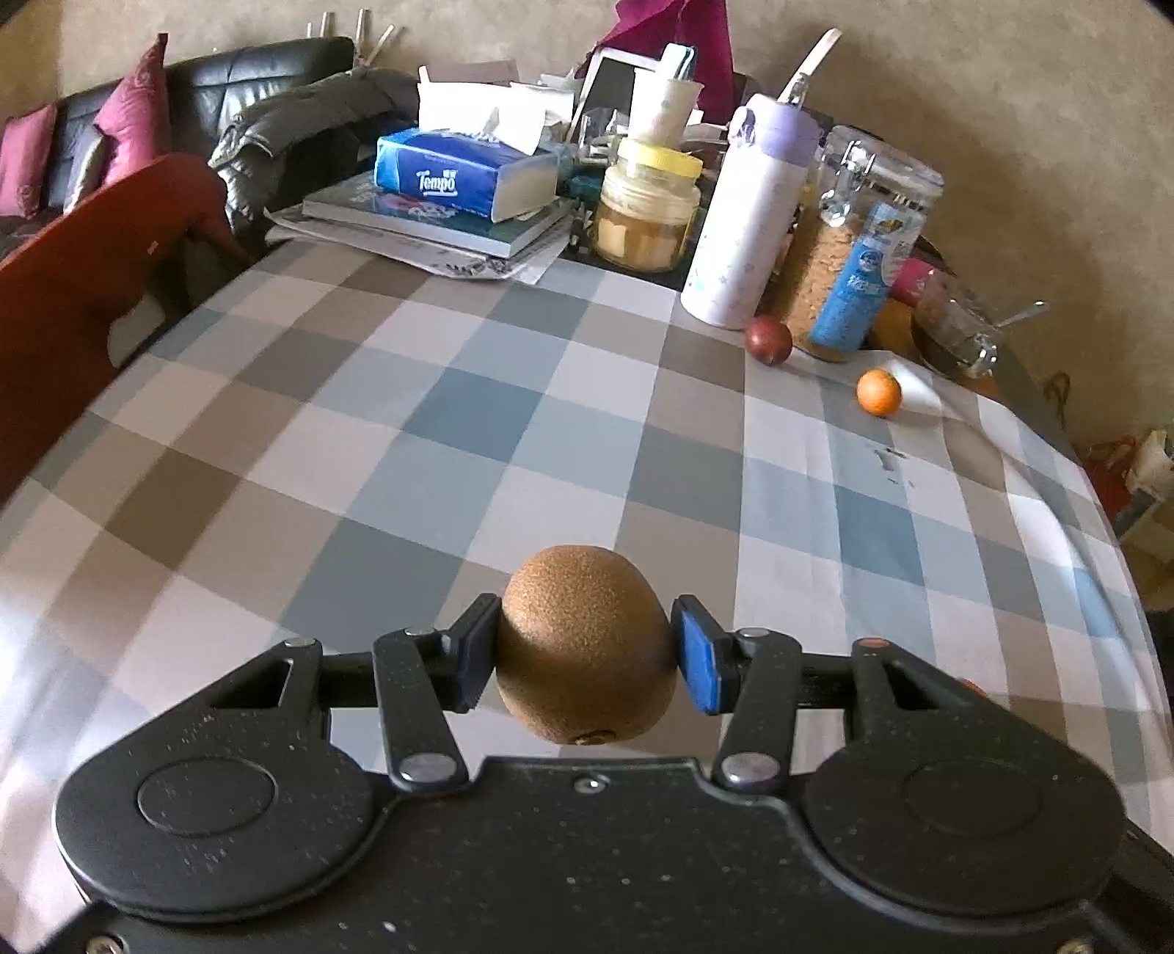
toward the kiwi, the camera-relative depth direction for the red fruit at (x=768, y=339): closer
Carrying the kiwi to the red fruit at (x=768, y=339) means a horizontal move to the right in the frame.
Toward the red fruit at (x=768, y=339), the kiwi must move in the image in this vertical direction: up.
